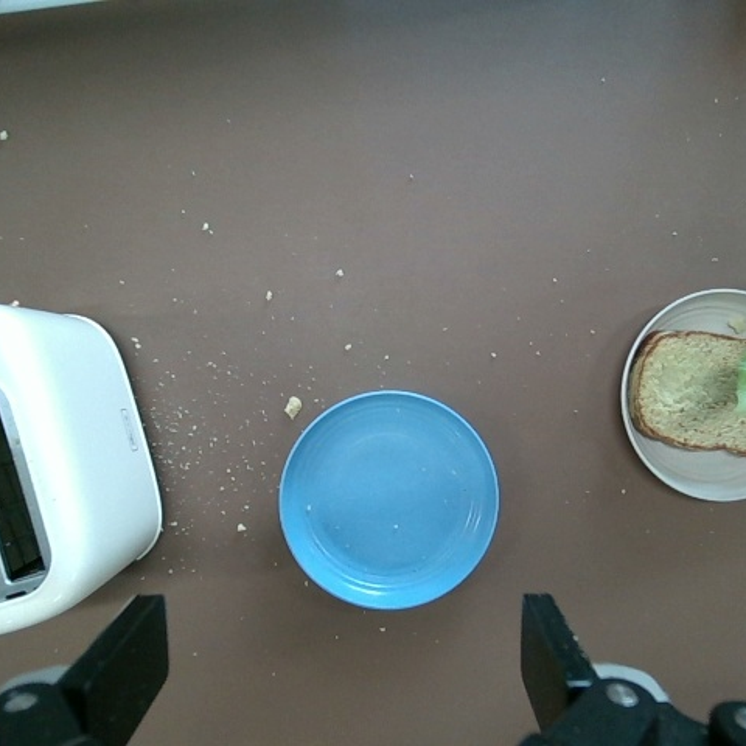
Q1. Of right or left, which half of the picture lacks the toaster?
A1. right

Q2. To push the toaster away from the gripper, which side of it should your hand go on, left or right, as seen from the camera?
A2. right

